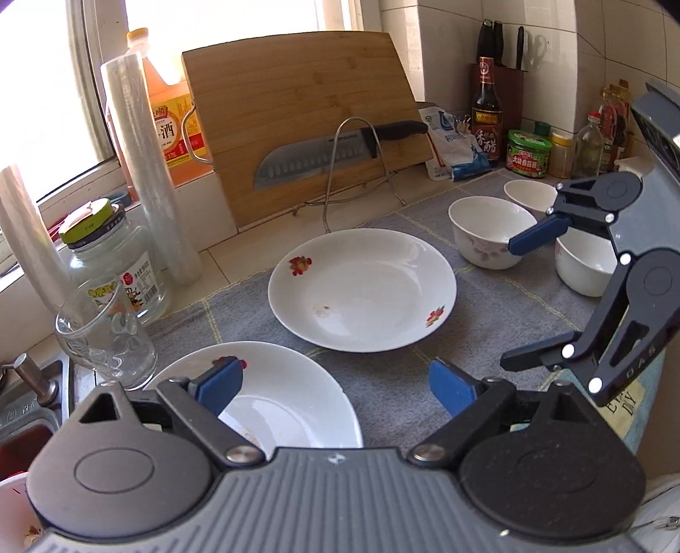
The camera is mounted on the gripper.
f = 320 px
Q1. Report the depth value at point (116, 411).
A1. Roughly 2.8 in from the viewpoint.

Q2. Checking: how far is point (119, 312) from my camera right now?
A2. The camera is 9.0 in from point (119, 312).

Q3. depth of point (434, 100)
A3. Its depth is about 22.4 in.

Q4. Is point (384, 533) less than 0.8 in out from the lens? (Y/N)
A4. N

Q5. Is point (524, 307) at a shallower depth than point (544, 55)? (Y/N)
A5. Y

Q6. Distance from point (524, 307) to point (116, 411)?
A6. It comes to 13.5 in.

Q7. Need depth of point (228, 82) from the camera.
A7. Maybe 12.8 in.

